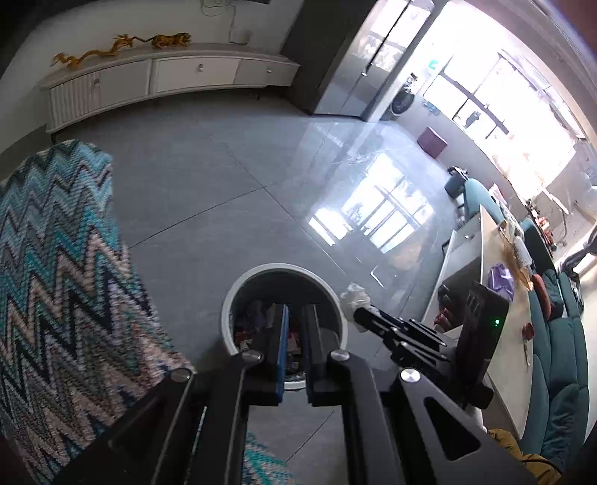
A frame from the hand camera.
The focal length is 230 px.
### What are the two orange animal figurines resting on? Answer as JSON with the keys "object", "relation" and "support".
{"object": "two orange animal figurines", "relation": "on", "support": "long low white cabinet"}

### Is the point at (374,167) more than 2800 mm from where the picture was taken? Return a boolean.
false

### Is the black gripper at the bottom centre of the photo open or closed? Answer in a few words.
Open, at least partly

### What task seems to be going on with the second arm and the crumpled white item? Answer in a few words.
Throwing away trash

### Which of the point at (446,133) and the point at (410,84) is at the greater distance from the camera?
the point at (446,133)

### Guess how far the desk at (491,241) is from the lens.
784 mm

